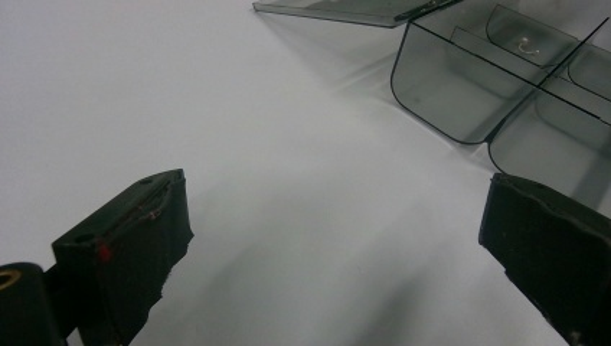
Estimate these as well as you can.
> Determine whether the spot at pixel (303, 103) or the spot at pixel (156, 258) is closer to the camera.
the spot at pixel (156, 258)
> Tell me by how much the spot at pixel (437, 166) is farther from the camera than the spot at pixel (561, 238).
0.085 m
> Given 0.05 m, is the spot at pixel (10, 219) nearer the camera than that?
no
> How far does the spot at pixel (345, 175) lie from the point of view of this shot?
0.144 m
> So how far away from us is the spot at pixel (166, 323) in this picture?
0.099 m
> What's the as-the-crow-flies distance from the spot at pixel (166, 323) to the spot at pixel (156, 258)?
0.040 m
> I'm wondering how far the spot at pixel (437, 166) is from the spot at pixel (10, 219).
0.179 m
